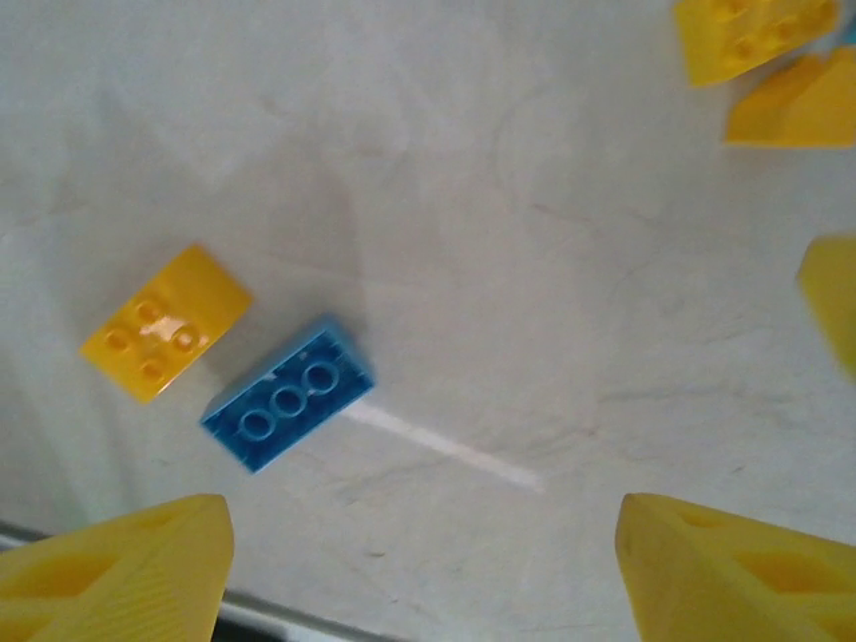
Which lateral direction increases the gripper's distance from the yellow brick at (166, 321)? right
What sideways direction in this view does the blue brick at (288, 395) need to be moved for it to be in line with the gripper? right
